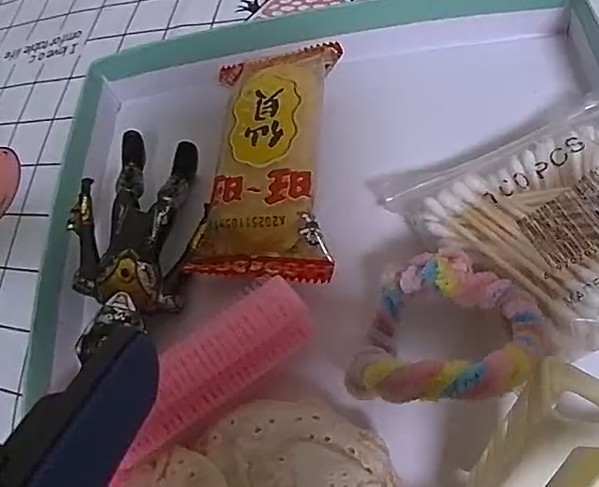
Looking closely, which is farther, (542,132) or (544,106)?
(544,106)

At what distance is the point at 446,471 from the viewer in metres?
0.17

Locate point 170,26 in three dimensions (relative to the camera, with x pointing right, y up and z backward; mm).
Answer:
(-76, 119, -302)

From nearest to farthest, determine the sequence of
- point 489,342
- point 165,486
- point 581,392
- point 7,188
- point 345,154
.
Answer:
point 581,392, point 165,486, point 489,342, point 345,154, point 7,188

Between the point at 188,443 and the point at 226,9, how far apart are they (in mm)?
225

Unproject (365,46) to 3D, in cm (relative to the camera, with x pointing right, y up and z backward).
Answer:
(2.8, 8.8, -24.6)

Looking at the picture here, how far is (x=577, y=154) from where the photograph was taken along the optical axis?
172 millimetres

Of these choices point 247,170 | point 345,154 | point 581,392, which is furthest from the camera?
point 345,154

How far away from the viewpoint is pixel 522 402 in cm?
14.2

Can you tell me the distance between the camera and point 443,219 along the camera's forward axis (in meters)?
0.19

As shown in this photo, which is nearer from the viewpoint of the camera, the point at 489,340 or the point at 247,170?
the point at 489,340

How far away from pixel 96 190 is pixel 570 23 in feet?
0.74

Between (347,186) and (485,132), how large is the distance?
0.06m

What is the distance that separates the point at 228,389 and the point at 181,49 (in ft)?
0.51

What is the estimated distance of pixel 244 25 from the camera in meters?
0.24

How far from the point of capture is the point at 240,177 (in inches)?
8.23

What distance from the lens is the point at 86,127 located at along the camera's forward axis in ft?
0.82

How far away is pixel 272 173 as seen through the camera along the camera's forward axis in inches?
8.10

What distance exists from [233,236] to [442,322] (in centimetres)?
7.9

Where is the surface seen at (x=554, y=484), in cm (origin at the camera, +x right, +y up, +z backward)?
(6.7, -7.0, -13.9)

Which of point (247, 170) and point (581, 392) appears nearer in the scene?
point (581, 392)

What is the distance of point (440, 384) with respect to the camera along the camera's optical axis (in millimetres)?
131

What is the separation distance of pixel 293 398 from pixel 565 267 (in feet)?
0.33
